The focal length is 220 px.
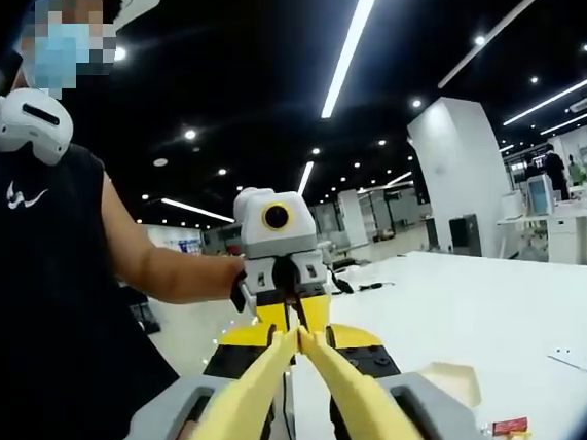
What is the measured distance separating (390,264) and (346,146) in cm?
292.1

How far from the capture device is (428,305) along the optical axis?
70.1 centimetres

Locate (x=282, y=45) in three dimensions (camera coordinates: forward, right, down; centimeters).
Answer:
(158.6, -12.7, -167.1)

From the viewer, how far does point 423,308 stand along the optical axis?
694 millimetres

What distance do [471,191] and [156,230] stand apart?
673.5cm

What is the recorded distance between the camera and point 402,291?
37.44 inches

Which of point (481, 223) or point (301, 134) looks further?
point (301, 134)

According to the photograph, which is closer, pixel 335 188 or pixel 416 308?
pixel 416 308

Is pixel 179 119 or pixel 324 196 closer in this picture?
pixel 179 119

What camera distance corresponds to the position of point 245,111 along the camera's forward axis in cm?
253.1

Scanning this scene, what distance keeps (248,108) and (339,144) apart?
1.93m

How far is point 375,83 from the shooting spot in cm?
222.7

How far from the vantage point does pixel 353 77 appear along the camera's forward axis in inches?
83.78

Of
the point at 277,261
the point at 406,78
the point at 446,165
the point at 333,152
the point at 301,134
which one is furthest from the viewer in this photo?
the point at 333,152

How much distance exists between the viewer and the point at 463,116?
6.767 ft

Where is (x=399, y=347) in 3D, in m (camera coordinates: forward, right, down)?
(0.510, 0.313, 0.379)

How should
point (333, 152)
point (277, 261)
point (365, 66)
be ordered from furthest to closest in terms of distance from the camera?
point (333, 152)
point (365, 66)
point (277, 261)

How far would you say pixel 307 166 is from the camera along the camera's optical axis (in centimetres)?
447.3

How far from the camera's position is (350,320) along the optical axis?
81.8 cm

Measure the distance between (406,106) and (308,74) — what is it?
1.69 meters

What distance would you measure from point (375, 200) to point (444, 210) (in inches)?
116.62

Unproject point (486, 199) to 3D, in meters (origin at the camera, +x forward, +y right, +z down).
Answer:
(1.923, 2.419, -0.290)

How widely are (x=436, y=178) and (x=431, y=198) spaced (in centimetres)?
38.3
